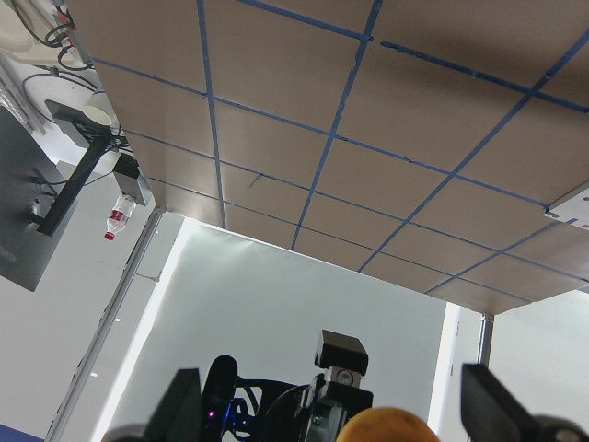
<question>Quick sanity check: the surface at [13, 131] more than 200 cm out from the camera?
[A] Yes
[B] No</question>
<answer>B</answer>
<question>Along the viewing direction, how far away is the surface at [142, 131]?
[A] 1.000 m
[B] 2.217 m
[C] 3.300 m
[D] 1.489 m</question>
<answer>A</answer>
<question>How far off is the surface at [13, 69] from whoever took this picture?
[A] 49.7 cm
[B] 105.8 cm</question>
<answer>B</answer>
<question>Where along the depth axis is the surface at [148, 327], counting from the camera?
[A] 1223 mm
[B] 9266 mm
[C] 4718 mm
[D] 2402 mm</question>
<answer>D</answer>
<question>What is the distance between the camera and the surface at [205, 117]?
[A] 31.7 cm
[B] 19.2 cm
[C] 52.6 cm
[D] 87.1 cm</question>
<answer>D</answer>
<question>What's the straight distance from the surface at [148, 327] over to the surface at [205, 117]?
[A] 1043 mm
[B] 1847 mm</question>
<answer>B</answer>
